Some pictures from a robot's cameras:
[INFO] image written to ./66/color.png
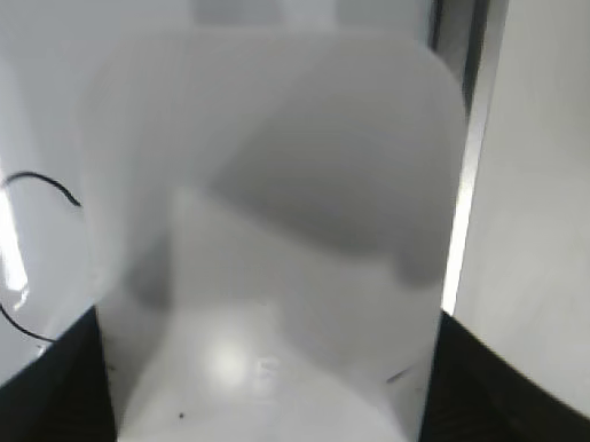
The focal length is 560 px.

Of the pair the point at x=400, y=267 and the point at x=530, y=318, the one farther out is the point at x=530, y=318.
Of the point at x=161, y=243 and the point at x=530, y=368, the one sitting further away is the point at x=530, y=368.
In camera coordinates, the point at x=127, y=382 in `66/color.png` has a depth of 102 mm.
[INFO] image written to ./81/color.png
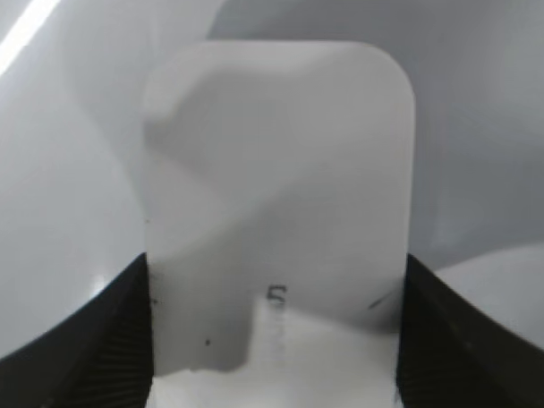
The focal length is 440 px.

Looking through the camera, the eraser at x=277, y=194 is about 95 mm away.
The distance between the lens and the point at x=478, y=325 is 81 mm.
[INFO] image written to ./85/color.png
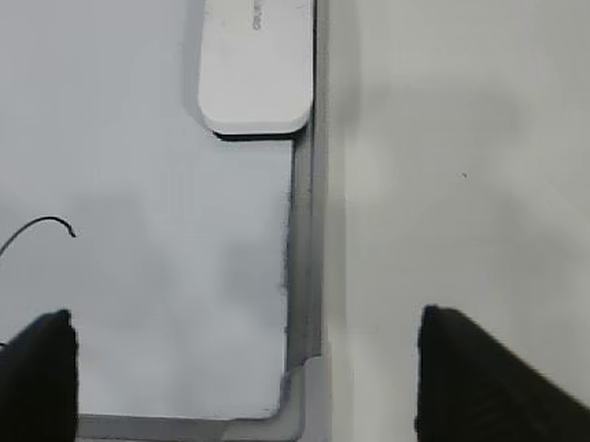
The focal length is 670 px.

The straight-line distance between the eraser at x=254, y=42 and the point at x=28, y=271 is 166 mm.
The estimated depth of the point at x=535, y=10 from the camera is 423 mm.
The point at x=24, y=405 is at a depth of 90 mm.
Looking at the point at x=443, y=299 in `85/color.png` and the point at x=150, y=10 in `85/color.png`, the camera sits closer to the point at x=443, y=299 in `85/color.png`.
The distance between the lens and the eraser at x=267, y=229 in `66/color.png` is 94 mm.
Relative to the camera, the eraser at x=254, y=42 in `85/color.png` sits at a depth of 358 mm.
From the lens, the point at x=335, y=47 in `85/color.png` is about 406 mm away.
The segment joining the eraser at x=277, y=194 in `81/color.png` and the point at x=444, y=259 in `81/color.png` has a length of 65 mm.
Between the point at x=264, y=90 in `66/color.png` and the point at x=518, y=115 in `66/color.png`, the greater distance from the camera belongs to the point at x=518, y=115 in `66/color.png`.
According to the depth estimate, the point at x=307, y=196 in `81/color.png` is 95 mm from the camera.
